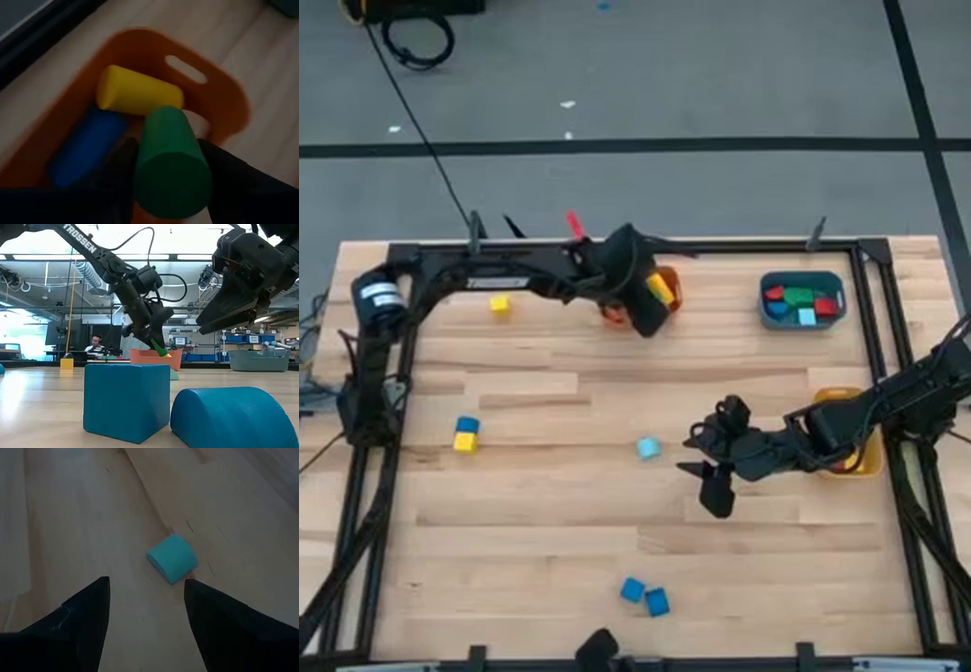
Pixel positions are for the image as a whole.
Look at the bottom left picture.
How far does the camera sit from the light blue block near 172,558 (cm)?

About 19 cm

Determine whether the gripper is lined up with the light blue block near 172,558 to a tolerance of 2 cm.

Nope

